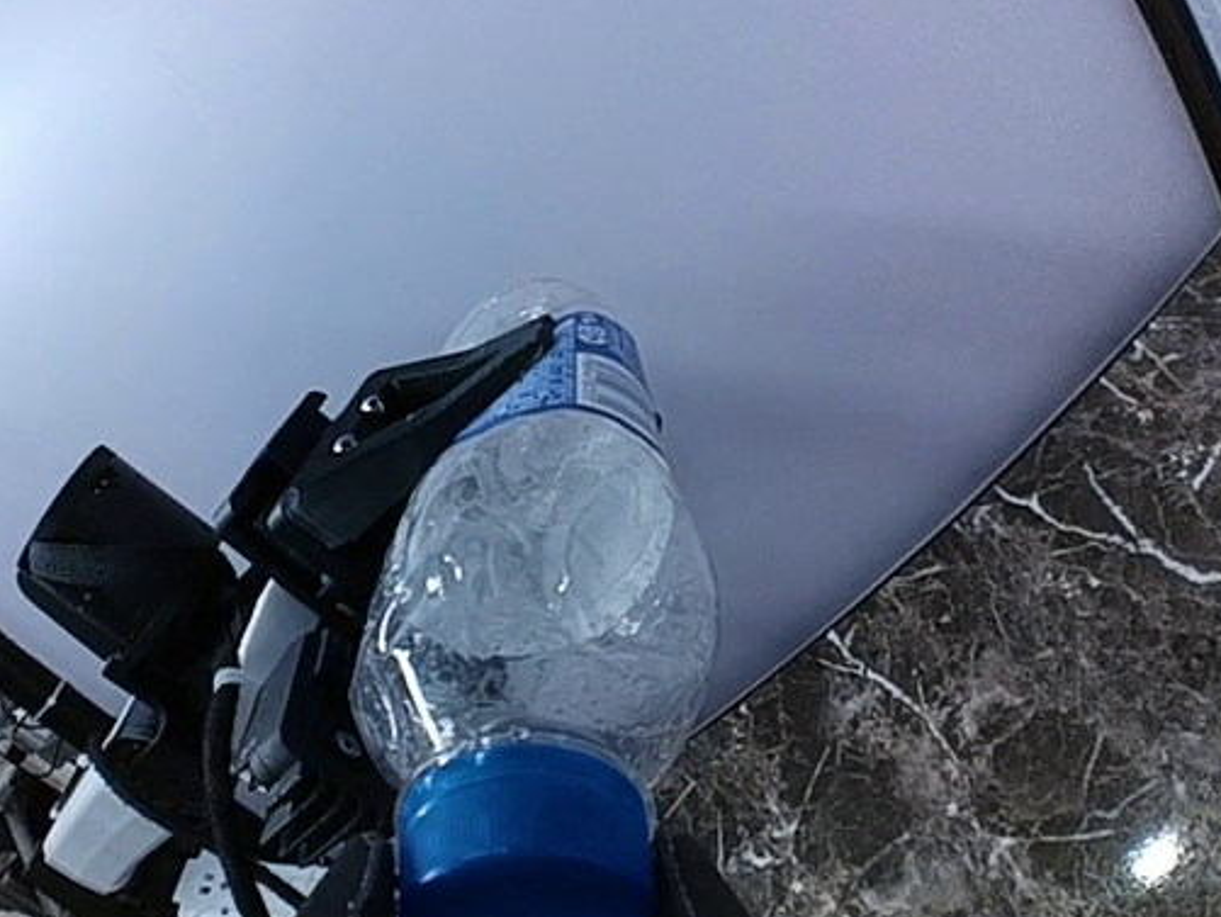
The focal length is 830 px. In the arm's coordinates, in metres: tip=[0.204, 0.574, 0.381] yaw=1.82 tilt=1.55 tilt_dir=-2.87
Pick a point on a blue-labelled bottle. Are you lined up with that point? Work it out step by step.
Blue-labelled bottle: pixel (538, 640)
Where the gripper would land if lowered straight down: (522, 872)
Offset right in the picture: about 0.011 m
Offset up in the picture: about 0.028 m
Picture right, in the arm's axes = (cos(yaw), sin(yaw)) = (cos(1.82), sin(1.82)) = (-0.247, 0.969)
Picture up, in the arm's axes = (-sin(yaw), cos(yaw)) = (-0.969, -0.247)
Move = offset right * picture right + offset up * picture up = 0.011 * (-0.247, 0.969) + 0.028 * (-0.969, -0.247) = (-0.030, 0.004) m
Target = tip + move = (0.204, 0.574) + (-0.030, 0.004) = (0.174, 0.578) m
Length of the move = sqrt((-0.030)^2 + 0.004^2) = 0.030 m
Lined up (within 0.02 m)? 0.030 >= 0.02, so no
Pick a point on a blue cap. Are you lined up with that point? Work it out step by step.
Blue cap: pixel (524, 842)
Where the gripper would land if lowered straight down: (522, 872)
Offset right in the picture: about 0.012 m
Offset up in the picture: about -0.009 m (as if seen from straight overhead; perspective puts the point's pixel above the landing spot)
Picture right, in the arm's axes = (cos(yaw), sin(yaw)) = (cos(1.82), sin(1.82)) = (-0.247, 0.969)
Picture up, in the arm's axes = (-sin(yaw), cos(yaw)) = (-0.969, -0.247)
Move = offset right * picture right + offset up * picture up = 0.012 * (-0.247, 0.969) + (-0.009) * (-0.969, -0.247) = (0.006, 0.014) m
Target = tip + move = (0.204, 0.574) + (0.006, 0.014) = (0.210, 0.588) m
Length of the move = sqrt(0.006^2 + 0.014^2) = 0.015 m
Lined up (within 0.02 m)? 0.015 < 0.02, so yes
